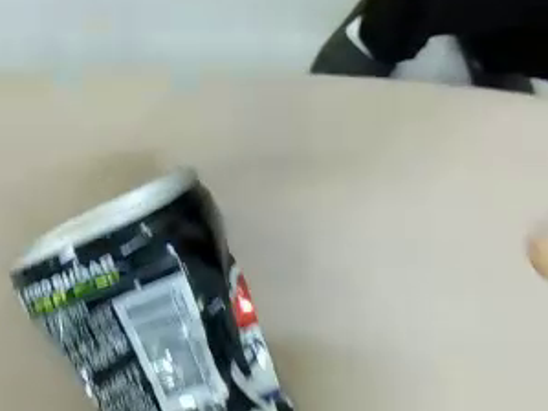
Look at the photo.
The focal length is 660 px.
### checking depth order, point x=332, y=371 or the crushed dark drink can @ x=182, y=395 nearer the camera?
crushed dark drink can @ x=182, y=395

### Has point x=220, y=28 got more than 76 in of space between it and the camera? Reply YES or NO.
NO

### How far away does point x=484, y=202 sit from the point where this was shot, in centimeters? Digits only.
20.0

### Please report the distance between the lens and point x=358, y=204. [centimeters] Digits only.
19.2

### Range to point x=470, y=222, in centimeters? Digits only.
19.9

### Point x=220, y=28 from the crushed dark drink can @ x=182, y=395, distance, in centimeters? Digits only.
97.3

